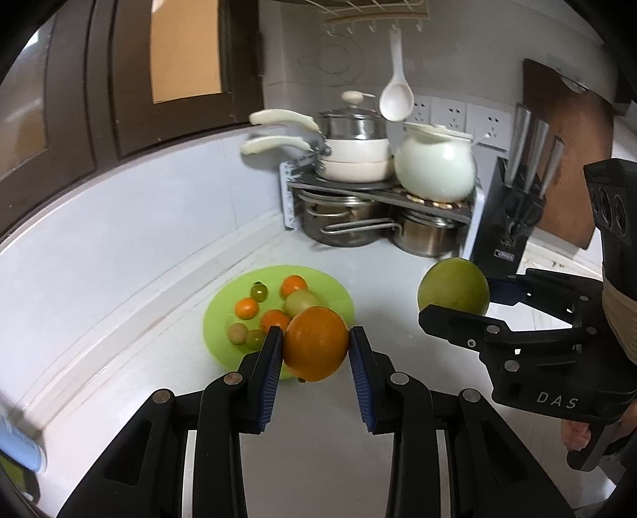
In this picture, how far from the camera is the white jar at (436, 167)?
Approximately 32.9 cm.

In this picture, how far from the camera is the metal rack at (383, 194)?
Roughly 41.7 cm from the viewpoint.

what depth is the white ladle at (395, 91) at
I'd estimate 37.0 cm.

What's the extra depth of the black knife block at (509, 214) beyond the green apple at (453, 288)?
Around 17.8 cm, I think.

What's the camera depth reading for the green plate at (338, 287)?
That's 38.3 cm.

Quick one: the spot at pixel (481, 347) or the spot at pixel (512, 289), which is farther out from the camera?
The spot at pixel (512, 289), I'd say.

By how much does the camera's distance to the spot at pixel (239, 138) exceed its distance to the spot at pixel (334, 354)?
The spot at pixel (239, 138) is 29.3 cm farther back.

